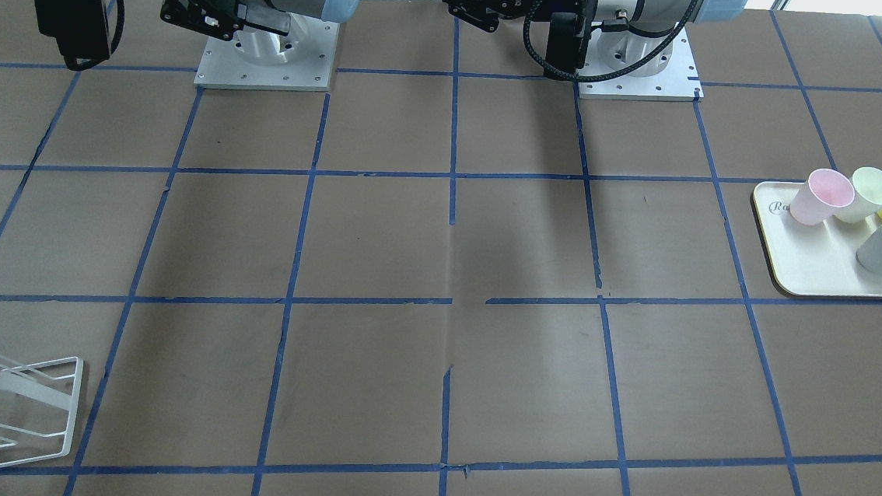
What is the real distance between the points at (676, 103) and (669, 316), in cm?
45.6
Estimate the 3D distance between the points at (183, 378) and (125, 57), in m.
0.690
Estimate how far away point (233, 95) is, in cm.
103.8
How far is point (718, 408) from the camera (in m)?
0.789
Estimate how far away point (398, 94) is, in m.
1.051
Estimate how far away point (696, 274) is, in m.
0.897
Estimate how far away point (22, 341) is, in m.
0.789
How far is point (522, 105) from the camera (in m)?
1.055
